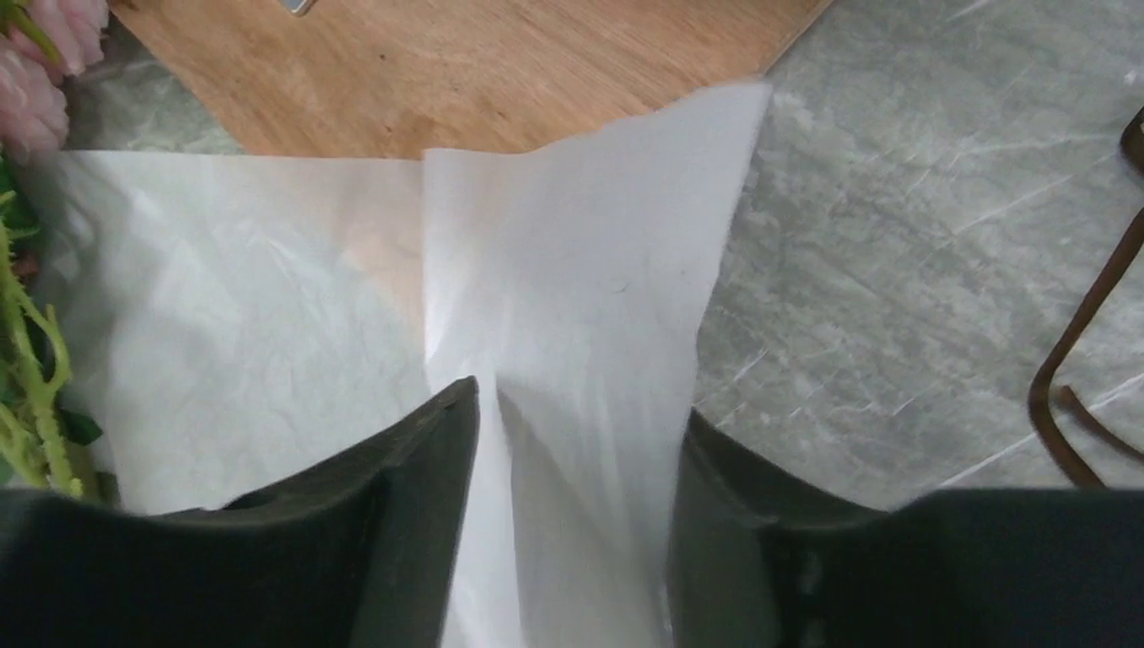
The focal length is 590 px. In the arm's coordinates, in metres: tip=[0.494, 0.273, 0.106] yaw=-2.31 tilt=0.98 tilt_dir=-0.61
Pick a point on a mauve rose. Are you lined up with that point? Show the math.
Mauve rose: at (34, 115)
Where the gripper would land if it went straight down: (608, 389)
Offset right in the picture ~ -0.259 m
Offset up in the picture ~ 0.122 m
Picture right, in the arm's axes = (cos(yaw), sin(yaw)) = (cos(-2.31), sin(-2.31)) = (-0.674, -0.739)
Picture up, in the arm's axes = (-sin(yaw), cos(yaw)) = (0.739, -0.674)
Move = offset right * picture right + offset up * picture up = -0.259 * (-0.674, -0.739) + 0.122 * (0.739, -0.674) = (0.265, 0.109) m
Target = tip + move = (0.494, 0.273) + (0.265, 0.109) = (0.759, 0.382) m
Distance to move = sqrt(0.265**2 + 0.109**2) = 0.287 m
Lined up (within 0.02 m)? 0.287 >= 0.02, so no
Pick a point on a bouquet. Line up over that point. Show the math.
Bouquet: at (53, 27)
Where the gripper would land if it went straight down: (608, 389)
Offset right in the picture ~ -0.234 m
Offset up in the picture ~ 0.152 m
Picture right, in the arm's axes = (cos(yaw), sin(yaw)) = (cos(-2.31), sin(-2.31)) = (-0.674, -0.739)
Picture up, in the arm's axes = (-sin(yaw), cos(yaw)) = (0.739, -0.674)
Move = offset right * picture right + offset up * picture up = -0.234 * (-0.674, -0.739) + 0.152 * (0.739, -0.674) = (0.270, 0.070) m
Target = tip + move = (0.494, 0.273) + (0.270, 0.070) = (0.764, 0.343) m
Distance to move = sqrt(0.270**2 + 0.070**2) = 0.279 m
Lined up already (within 0.02 m)? 0.279 >= 0.02, so no
